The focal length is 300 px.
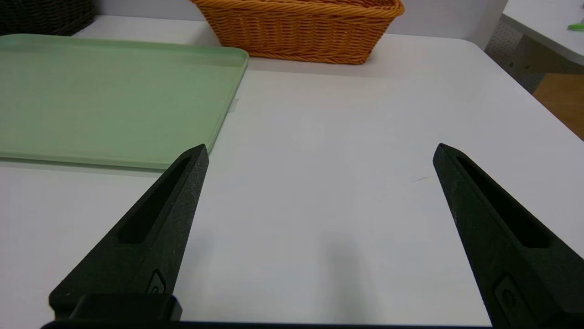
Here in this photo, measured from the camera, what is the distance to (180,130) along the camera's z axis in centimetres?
30.3

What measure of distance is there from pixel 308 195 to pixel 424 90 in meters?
0.260

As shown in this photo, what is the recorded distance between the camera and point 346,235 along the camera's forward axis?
0.719 feet

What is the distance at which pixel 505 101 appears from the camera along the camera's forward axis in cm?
38.9

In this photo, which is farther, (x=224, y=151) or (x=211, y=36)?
(x=211, y=36)

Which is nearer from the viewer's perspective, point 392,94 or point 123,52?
point 392,94

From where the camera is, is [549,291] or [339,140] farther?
[339,140]

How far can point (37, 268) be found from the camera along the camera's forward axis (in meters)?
0.189

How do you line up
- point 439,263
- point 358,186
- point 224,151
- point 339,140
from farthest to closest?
1. point 339,140
2. point 224,151
3. point 358,186
4. point 439,263

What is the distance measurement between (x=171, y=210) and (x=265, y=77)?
13.66 inches

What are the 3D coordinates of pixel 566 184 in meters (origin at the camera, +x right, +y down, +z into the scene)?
(0.253, 0.017, 0.272)

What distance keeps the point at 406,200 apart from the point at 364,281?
0.086m

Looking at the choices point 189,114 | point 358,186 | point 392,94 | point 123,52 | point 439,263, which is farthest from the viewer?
point 123,52

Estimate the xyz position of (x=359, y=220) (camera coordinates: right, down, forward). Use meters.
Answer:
(0.051, 0.042, 0.230)

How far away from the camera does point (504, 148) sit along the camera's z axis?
0.310 metres

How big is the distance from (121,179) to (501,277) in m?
0.266

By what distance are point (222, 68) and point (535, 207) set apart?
0.386 meters

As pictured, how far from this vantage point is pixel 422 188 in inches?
10.19

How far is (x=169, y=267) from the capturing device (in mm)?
82

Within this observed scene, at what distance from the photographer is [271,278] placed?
192 millimetres

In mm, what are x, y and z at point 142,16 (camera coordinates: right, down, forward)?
(-302, -296, 582)

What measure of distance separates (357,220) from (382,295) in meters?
0.059

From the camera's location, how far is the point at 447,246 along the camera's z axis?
216mm
